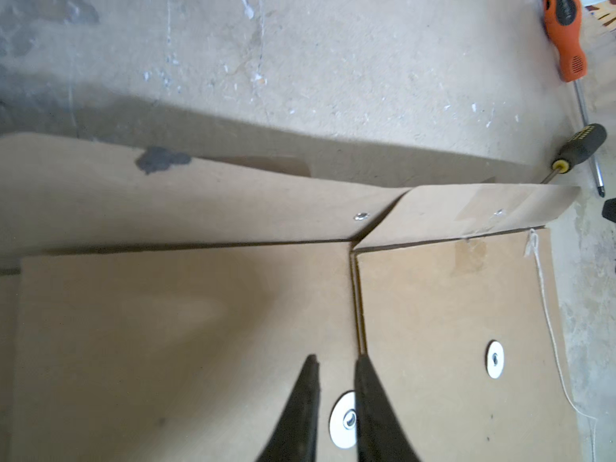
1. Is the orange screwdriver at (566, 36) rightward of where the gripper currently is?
Yes
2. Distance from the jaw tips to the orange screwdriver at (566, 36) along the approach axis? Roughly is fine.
32 cm
